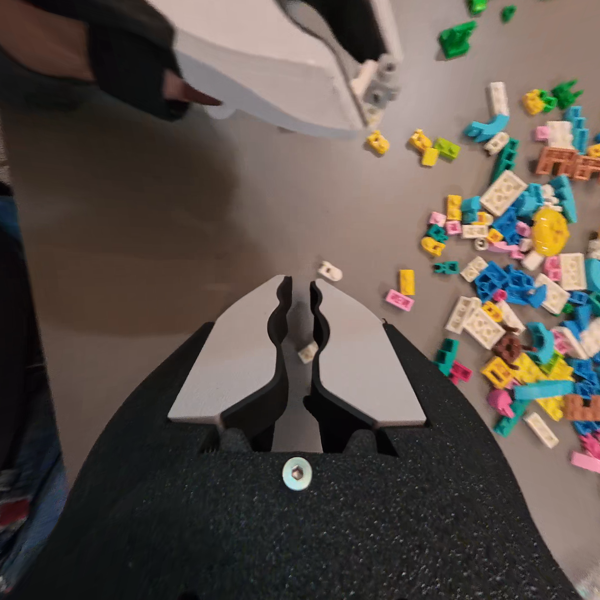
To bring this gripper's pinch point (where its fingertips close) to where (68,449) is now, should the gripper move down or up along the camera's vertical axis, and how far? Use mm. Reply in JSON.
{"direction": "down", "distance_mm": 94}

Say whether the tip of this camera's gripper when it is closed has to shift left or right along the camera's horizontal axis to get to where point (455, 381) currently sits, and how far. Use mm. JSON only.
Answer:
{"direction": "right", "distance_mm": 98}

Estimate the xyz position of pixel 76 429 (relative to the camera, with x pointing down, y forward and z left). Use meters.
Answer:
(0.073, 0.143, 0.127)

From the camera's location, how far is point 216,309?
152 mm

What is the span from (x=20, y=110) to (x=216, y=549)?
0.232m

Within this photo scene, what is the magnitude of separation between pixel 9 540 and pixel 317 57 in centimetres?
39.3

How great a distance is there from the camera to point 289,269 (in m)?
0.156

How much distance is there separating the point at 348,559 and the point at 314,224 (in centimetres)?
14.8

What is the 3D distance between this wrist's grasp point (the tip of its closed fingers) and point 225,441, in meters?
0.097

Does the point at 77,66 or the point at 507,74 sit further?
the point at 507,74

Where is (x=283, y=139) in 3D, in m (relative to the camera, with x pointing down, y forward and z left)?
(-0.100, 0.158, 0.010)

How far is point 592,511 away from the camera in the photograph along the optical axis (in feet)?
0.557

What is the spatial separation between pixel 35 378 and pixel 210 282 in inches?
7.74

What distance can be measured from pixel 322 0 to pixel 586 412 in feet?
0.837

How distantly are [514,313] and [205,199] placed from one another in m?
0.214

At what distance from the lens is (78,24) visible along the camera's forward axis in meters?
0.081

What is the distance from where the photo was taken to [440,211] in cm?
16.7

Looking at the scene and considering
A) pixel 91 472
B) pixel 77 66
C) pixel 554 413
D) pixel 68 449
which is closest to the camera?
pixel 91 472

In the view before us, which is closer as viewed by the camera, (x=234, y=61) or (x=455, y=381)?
(x=234, y=61)

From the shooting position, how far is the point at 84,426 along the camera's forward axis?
143 mm

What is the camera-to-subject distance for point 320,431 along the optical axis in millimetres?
155

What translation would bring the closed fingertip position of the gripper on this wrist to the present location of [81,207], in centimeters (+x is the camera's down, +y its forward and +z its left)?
(-4.4, 0.2, 12.7)

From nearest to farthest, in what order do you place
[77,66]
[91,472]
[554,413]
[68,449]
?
[91,472] < [77,66] < [68,449] < [554,413]

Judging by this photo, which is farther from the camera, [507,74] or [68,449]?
[507,74]

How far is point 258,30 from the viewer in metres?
0.064

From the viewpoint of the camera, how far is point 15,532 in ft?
0.697

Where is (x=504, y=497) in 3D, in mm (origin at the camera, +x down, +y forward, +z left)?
(39, 50, -40)
